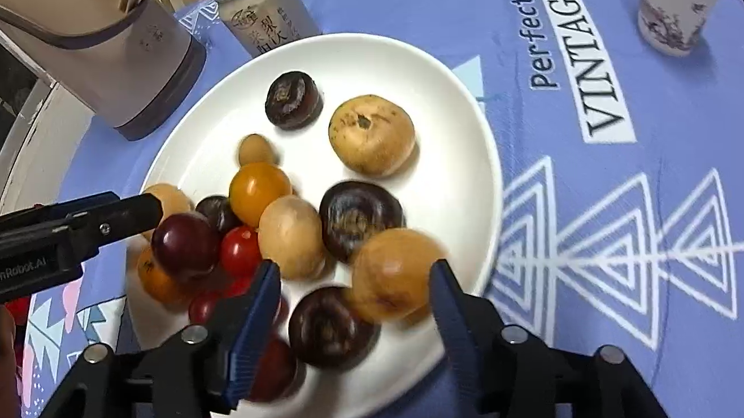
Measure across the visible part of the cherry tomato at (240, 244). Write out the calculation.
True size ≈ 2.8 cm
Opposite edges: (240, 226), (240, 276)
Apparent size = 276 - 226 = 50 px
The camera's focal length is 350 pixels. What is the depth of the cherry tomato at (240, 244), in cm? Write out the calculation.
Depth = focal length × true size / apparent size = 350 × 2.8 / 50 = 19.6 cm
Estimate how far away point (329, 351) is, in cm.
14.5
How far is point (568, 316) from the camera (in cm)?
13.6
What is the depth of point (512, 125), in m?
0.193
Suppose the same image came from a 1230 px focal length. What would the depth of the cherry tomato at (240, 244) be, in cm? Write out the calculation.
Depth = focal length × true size / apparent size = 1230 × 2.8 / 50 = 68.9 cm
